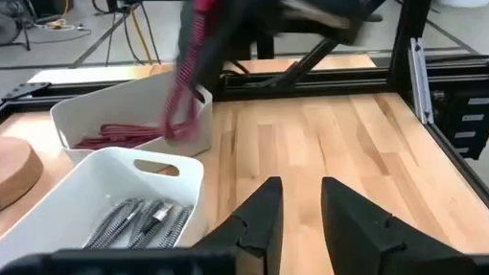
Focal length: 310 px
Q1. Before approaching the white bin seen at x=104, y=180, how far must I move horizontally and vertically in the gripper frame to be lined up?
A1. 20.8 centimetres to the left, 11.7 centimetres down

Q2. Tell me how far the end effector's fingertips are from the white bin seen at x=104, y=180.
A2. 32.6 centimetres

